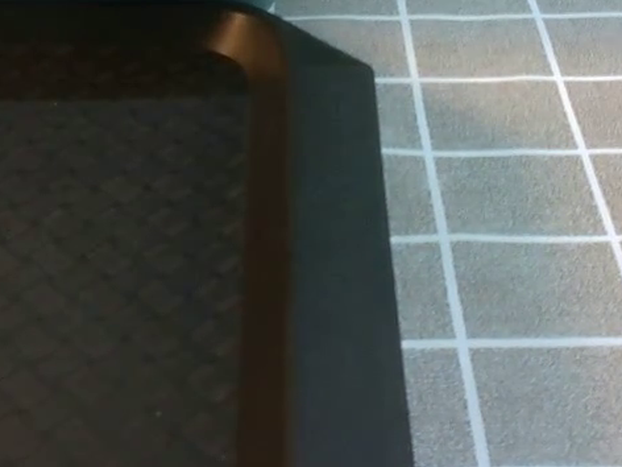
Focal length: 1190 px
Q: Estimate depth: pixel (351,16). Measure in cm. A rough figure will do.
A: I'd estimate 42 centimetres.
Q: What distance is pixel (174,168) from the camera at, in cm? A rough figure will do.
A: The camera is 35 centimetres from pixel (174,168).
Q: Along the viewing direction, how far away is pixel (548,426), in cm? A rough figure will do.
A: The camera is 29 centimetres from pixel (548,426).
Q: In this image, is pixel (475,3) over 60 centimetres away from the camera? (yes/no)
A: No
